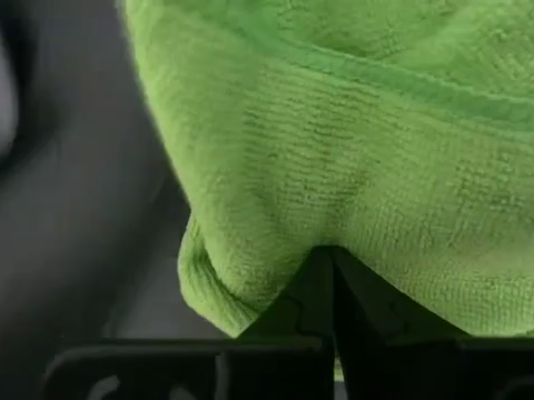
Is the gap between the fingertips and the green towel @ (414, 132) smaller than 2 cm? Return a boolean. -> false
